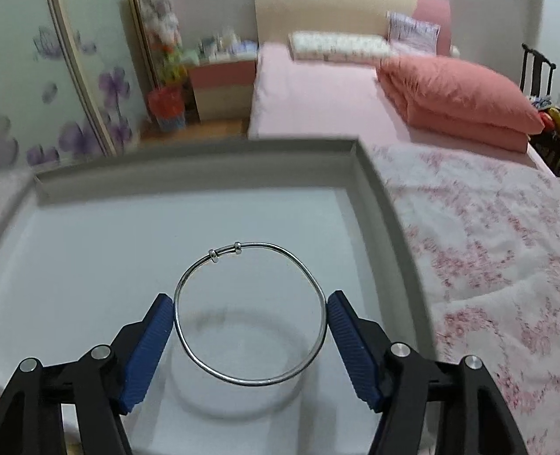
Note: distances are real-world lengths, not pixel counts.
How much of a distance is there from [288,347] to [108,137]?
163.6cm

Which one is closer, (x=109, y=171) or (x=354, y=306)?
(x=354, y=306)

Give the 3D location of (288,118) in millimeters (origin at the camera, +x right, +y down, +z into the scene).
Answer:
(38, -389, 922)

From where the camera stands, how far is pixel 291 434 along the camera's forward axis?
0.339 ft

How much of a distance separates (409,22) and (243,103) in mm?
1357

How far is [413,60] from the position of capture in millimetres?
861

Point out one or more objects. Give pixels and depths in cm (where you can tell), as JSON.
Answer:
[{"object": "thin silver bangle", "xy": [251, 379]}, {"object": "white tray", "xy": [203, 157], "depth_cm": 21.0}]

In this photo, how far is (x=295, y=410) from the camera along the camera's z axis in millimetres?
112

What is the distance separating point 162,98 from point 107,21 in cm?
69.7

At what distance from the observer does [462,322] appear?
0.448 feet

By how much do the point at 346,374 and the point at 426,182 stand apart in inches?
7.13

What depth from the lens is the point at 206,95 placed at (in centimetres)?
163.6

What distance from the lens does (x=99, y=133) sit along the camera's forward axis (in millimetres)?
1231

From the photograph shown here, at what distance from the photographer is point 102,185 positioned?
21.1cm

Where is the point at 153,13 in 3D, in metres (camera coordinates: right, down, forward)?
(-0.788, -1.432, 1.237)

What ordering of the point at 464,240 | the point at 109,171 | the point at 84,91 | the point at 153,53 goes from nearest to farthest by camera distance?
the point at 464,240, the point at 109,171, the point at 84,91, the point at 153,53

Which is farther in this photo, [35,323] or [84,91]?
[84,91]

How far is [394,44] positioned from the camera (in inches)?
55.58
